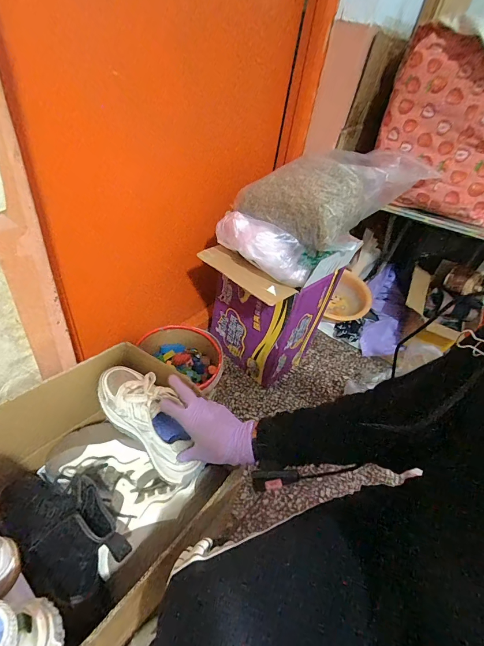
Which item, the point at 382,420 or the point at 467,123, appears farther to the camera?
the point at 467,123

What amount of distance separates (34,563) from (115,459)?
0.183m

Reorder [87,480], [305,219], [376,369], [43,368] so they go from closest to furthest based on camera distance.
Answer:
[87,480], [43,368], [305,219], [376,369]

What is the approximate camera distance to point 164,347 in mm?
930

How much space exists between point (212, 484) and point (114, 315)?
76.6 cm

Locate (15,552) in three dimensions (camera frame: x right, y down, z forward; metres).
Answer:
(-0.292, 0.295, 0.428)

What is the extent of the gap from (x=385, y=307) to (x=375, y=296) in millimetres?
67

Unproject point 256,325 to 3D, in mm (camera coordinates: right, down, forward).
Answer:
(40, 6, 950)

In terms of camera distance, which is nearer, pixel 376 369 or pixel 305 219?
pixel 305 219

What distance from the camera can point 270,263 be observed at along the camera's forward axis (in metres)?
0.740

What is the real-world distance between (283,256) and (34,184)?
86.7 cm

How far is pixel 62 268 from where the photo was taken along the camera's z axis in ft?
3.623

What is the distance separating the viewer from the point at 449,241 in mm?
1167

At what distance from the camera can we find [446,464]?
26.22 inches

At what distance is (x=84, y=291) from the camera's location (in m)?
1.141

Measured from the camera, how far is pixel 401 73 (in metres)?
0.799

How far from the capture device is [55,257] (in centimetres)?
111.5

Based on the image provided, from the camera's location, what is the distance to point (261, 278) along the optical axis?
0.799 m

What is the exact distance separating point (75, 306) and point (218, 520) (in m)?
0.812

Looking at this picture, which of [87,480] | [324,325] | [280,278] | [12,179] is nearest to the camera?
[12,179]

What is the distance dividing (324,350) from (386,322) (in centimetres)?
25.5

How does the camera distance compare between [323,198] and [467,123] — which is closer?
[323,198]

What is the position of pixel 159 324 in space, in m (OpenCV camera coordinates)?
(-0.300, 0.005, 1.212)
